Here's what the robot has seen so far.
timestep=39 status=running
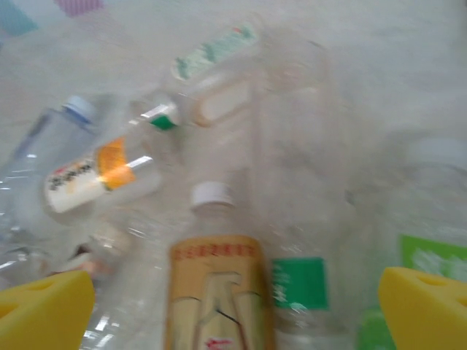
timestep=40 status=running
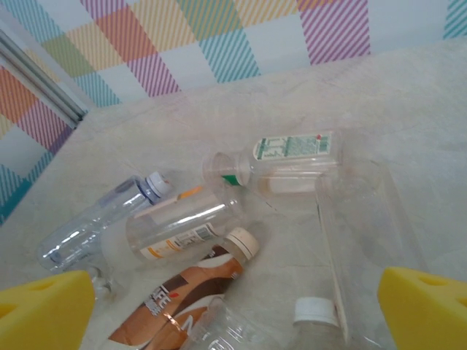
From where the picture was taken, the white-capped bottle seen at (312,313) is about 20.0 cm away.
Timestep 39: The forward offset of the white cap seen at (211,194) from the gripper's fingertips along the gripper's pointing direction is 10.8 cm.
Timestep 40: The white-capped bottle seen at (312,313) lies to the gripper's right.
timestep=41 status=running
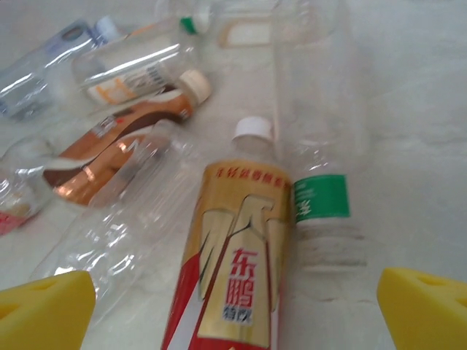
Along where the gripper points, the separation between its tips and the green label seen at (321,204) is 8.0 cm.
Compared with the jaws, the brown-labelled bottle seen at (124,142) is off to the left.
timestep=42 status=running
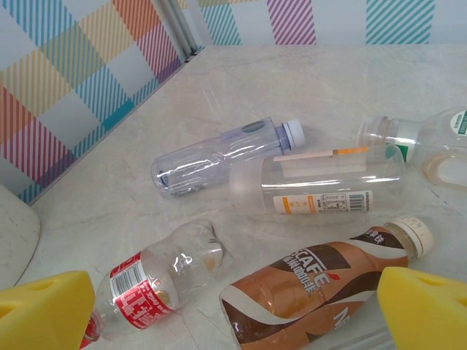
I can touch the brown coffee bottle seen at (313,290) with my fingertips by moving 5.3 cm right, 7.9 cm down and 6.7 cm forward.
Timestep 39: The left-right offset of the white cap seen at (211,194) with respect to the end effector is 1.5 cm left.
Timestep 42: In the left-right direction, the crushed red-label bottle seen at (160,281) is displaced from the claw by 6.0 cm left.
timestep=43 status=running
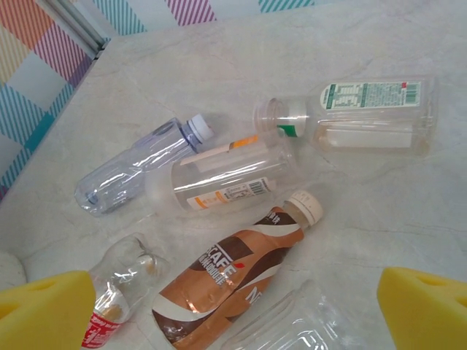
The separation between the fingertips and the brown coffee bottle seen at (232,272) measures 13.4 cm.
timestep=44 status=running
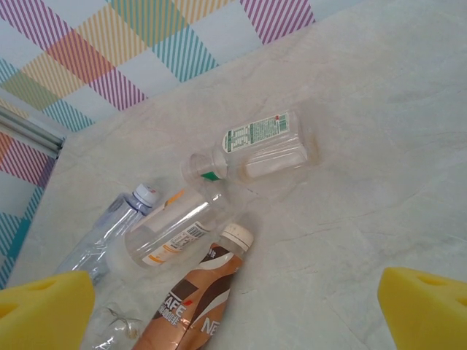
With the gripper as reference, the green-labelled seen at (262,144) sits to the right.
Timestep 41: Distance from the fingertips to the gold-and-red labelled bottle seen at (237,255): 6.5 cm.
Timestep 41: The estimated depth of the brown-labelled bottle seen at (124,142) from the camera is 23.5 cm.
